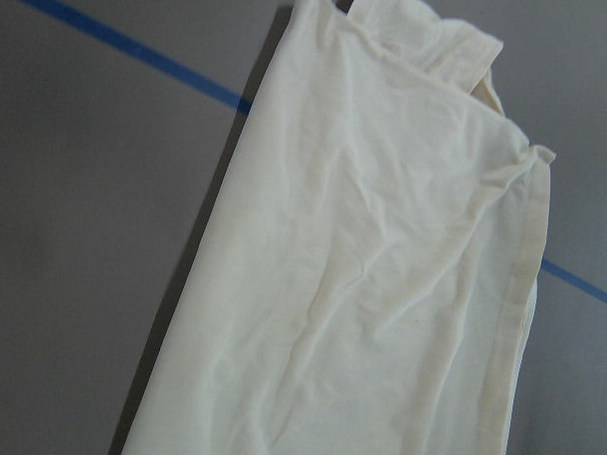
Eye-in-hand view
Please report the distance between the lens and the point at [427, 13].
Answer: Maybe 34.4 cm.
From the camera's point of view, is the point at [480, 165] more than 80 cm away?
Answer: Nope
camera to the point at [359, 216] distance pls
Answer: I'd estimate 31.3 cm.
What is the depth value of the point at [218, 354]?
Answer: Close to 27.1 cm.
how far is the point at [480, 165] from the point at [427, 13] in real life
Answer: It's about 12.7 cm.
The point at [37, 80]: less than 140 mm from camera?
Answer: Nope
